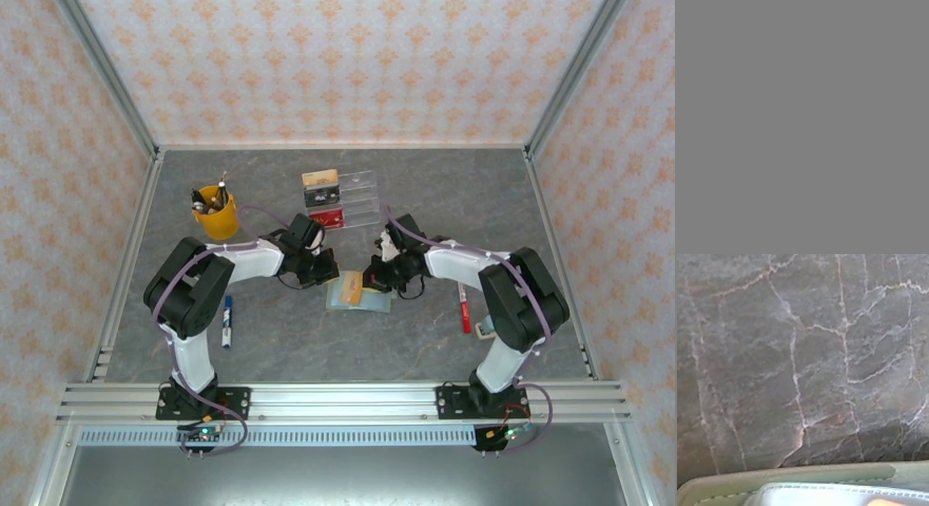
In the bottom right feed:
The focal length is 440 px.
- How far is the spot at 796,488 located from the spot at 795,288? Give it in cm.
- approximately 4.2 centimetres
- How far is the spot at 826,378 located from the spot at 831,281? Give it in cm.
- approximately 2.1 centimetres
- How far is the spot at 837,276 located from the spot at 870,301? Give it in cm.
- approximately 1.2 centimetres
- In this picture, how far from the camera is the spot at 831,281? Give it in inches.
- approximately 3.5 inches
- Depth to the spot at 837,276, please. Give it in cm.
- approximately 9.1 centimetres
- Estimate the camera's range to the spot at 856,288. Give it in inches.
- approximately 3.7 inches
